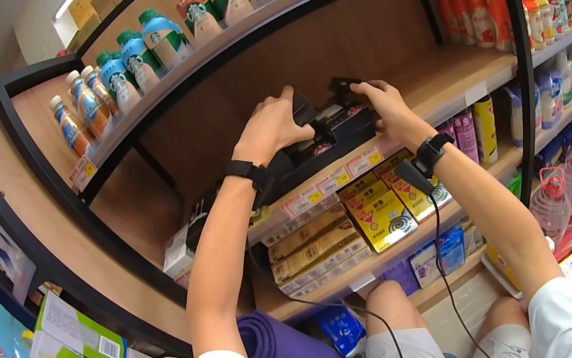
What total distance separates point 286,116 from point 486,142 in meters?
0.604

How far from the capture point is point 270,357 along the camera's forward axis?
1.516ft

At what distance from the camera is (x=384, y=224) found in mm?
691

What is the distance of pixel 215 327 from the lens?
0.285 meters

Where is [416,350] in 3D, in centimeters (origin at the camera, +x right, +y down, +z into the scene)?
(31.4, 44.3, 51.8)

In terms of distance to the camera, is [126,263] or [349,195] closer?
[126,263]

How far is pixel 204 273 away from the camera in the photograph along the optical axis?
1.021 feet

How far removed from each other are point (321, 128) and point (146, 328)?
60.0 cm

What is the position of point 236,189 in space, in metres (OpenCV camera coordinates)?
(-0.070, 0.014, 0.366)

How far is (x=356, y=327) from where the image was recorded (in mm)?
709

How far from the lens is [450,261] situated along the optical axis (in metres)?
0.742

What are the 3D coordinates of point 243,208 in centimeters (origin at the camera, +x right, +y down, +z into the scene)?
(-5.9, 4.0, 36.4)

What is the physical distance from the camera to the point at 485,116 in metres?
0.563

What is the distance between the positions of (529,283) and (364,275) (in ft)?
1.641

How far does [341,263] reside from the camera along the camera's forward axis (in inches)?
26.77

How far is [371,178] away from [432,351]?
0.565 metres

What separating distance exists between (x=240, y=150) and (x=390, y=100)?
10.05 inches

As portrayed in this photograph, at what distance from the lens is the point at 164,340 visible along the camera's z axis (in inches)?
18.69

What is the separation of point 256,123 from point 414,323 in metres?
0.654
